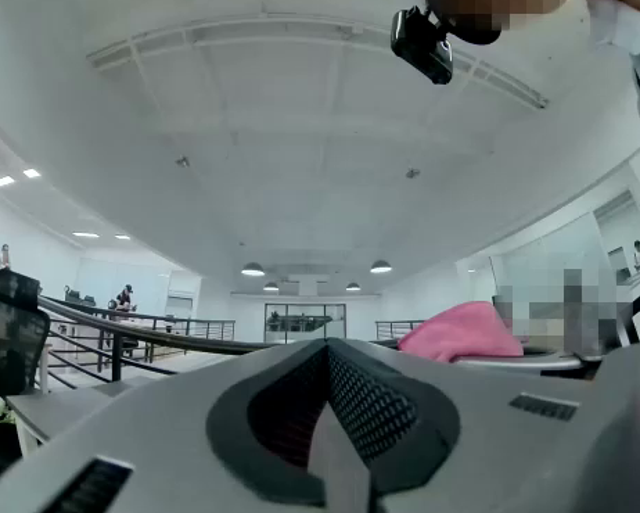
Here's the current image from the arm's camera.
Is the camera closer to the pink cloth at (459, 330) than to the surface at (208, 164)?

Yes.

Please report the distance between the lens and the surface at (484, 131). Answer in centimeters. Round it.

It's roughly 233 centimeters from the lens.

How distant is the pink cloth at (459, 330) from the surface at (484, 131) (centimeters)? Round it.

377 centimeters or so.

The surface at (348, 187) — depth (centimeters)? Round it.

The depth is 385 centimeters.

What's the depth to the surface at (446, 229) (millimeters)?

Maybe 4039 millimeters.

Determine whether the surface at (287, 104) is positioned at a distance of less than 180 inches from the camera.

Yes.

